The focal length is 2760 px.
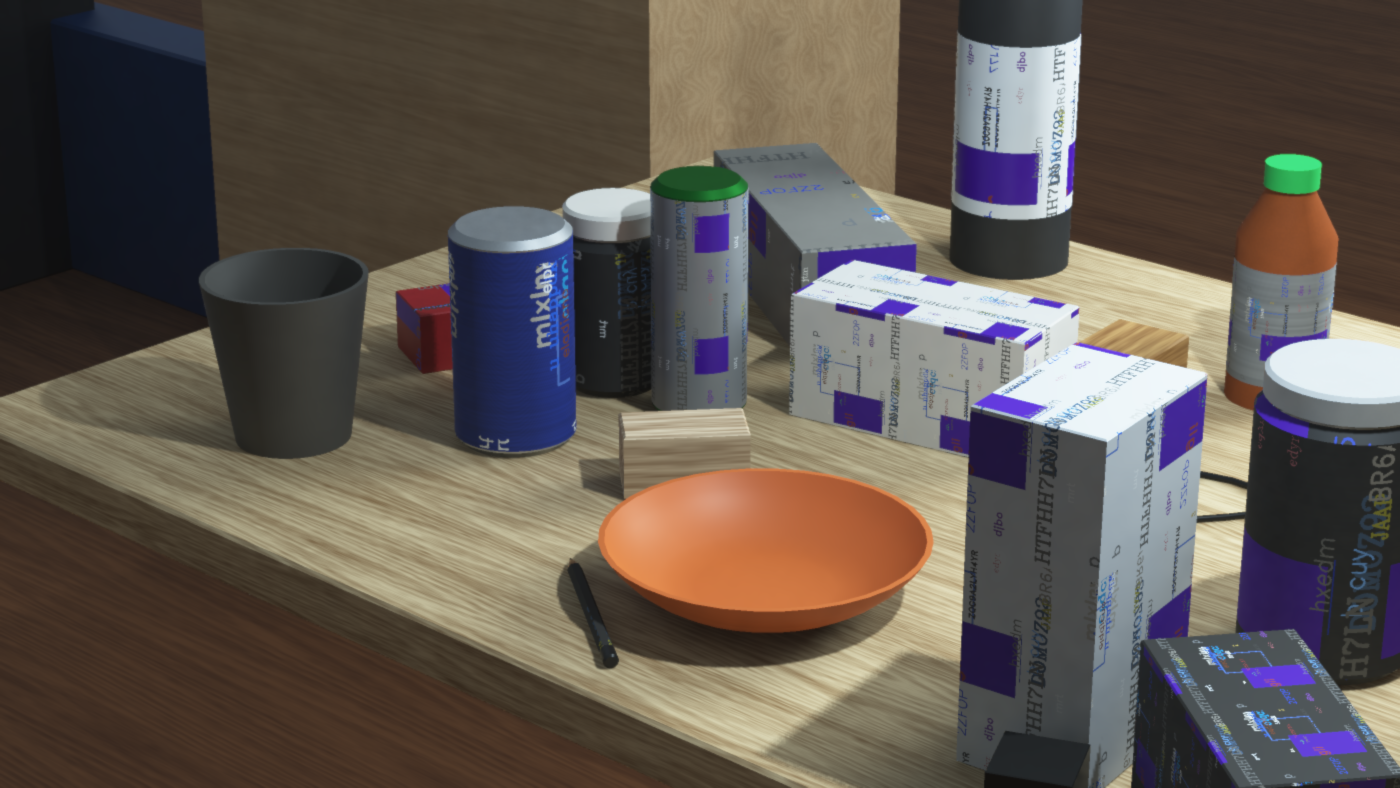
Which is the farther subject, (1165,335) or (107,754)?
(107,754)

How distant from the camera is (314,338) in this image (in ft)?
4.741

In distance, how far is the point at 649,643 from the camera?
1.279 metres

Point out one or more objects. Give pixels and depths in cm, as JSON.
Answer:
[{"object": "block", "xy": [680, 445], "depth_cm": 141.8}, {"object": "can", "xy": [699, 288], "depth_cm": 148.9}]

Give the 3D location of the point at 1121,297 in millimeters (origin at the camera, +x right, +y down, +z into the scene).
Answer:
(261, -60, 1708)

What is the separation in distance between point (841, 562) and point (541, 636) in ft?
0.520

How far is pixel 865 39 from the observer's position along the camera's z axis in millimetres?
2527

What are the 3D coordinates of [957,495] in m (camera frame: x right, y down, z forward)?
(0.134, 0.053, 1.433)

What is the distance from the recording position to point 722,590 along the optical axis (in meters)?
1.321

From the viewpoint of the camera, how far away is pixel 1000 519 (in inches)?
44.27

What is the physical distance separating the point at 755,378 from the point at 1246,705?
556mm

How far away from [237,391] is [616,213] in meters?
0.229

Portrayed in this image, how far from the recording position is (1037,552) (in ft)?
3.670

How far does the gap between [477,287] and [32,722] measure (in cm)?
116.6

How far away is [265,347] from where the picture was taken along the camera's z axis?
144.2 cm

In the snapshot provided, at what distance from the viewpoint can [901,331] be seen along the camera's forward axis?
147.4cm

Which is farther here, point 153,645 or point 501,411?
point 153,645

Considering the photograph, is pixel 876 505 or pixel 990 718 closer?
pixel 990 718
